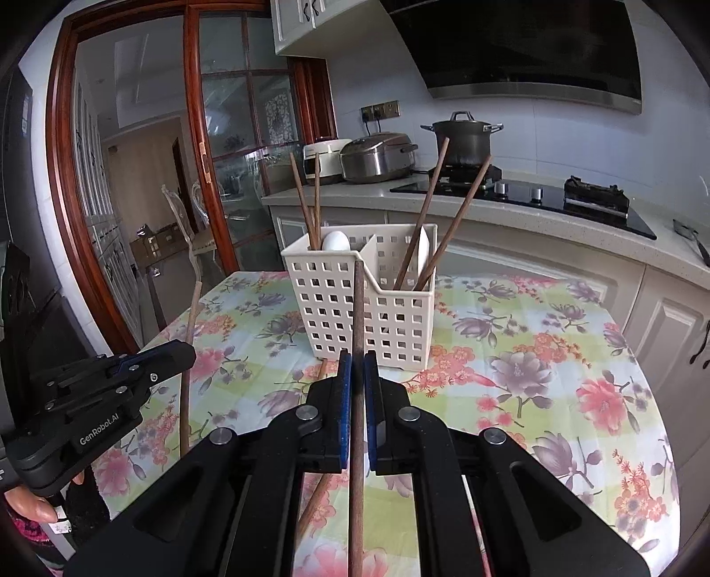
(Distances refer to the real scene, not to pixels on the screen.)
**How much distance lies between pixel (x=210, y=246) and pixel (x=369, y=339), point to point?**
245.9 centimeters.

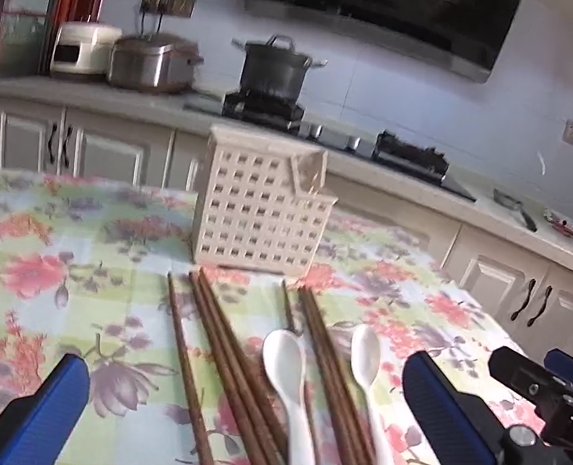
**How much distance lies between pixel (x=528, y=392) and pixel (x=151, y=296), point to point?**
32.1 centimeters.

